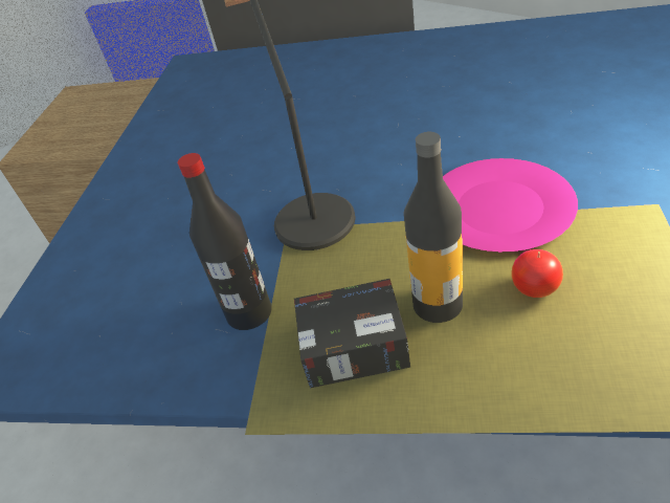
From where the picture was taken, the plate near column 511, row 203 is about one hundred five centimetres away.
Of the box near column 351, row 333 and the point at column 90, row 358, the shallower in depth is the box near column 351, row 333.
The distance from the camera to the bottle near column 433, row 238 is seventy-seven centimetres.
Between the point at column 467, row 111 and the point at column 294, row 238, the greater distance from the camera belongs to the point at column 467, row 111.
